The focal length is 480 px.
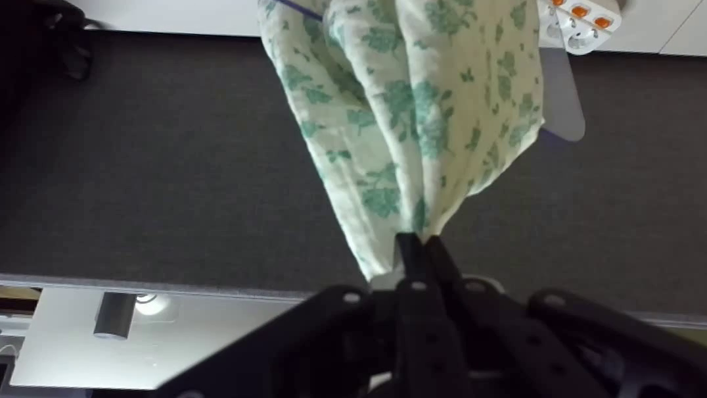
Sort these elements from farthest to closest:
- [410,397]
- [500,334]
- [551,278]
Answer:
[551,278] → [500,334] → [410,397]

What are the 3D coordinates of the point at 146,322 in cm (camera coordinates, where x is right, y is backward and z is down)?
(-41.3, -94.0, 24.6)

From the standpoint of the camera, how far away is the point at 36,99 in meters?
0.727

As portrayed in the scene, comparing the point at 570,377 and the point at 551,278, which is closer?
the point at 570,377

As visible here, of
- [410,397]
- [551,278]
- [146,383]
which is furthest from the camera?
[146,383]

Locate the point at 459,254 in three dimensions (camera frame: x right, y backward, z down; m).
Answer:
(0.138, -0.633, 0.073)

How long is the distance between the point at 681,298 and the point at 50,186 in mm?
852

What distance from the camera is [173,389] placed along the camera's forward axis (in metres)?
0.086

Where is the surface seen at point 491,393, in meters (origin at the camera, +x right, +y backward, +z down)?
(0.026, -0.092, 0.037)

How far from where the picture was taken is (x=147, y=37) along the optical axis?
30.75 inches

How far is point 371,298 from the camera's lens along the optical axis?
4.77 inches

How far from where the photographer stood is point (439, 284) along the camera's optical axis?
0.136m

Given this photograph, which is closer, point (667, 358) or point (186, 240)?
point (667, 358)

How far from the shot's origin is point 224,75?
0.753 m

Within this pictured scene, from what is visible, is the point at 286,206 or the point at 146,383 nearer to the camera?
the point at 286,206

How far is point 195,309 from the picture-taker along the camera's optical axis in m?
0.940

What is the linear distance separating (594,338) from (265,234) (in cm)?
56.3

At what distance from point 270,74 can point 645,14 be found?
546mm

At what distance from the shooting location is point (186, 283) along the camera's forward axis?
61.6 cm

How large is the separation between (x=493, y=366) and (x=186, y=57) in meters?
0.772

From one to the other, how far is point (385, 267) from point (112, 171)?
622 mm

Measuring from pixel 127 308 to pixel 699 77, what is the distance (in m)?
1.009

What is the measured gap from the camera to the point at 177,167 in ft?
2.244
